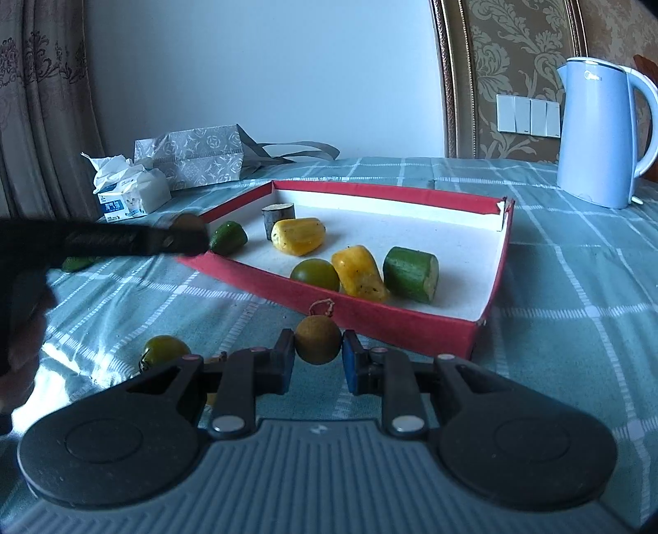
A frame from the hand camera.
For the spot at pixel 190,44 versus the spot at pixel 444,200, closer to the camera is the spot at pixel 444,200.
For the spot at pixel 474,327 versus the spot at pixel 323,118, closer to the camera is the spot at pixel 474,327.
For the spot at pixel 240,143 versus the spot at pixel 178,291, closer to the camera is the spot at pixel 178,291.
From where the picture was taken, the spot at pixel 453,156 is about 63 centimetres away.
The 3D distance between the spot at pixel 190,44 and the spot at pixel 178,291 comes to 87 centimetres.
